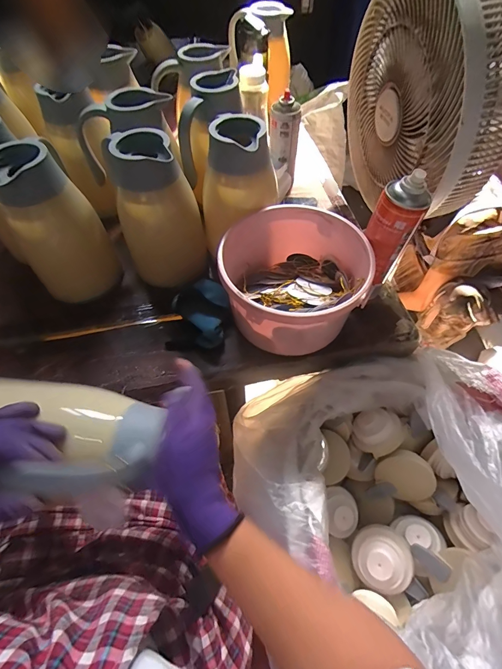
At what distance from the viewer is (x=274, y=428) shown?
52.2 centimetres

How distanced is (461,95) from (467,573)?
594 millimetres

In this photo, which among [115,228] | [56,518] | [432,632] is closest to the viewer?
[432,632]

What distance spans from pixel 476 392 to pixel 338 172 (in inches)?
47.44

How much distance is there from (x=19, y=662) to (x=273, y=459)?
1.108 ft

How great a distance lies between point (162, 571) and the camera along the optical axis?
41.7cm

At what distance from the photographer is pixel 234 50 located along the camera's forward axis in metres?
0.851

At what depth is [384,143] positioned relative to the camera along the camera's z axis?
1.914 feet

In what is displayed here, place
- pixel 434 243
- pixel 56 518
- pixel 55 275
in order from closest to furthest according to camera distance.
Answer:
pixel 56 518 → pixel 55 275 → pixel 434 243

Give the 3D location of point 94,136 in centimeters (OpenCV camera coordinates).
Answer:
(-29.3, -37.0, 62.7)

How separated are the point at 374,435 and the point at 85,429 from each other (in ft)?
1.379

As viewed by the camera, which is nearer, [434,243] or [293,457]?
[293,457]

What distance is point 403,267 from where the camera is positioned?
1.241m

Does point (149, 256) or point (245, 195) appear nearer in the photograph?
point (245, 195)

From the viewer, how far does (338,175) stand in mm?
1453

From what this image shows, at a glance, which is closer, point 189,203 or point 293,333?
point 293,333

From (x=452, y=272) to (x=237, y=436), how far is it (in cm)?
90.9

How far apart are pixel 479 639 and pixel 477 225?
0.982m

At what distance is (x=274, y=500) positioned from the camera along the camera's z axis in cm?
43.7

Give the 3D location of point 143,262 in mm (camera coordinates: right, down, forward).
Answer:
(-196, -132, 612)

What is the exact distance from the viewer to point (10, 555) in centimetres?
46.8

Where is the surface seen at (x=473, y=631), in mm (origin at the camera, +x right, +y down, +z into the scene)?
(242, 323, 365)

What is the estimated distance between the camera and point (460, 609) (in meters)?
0.388
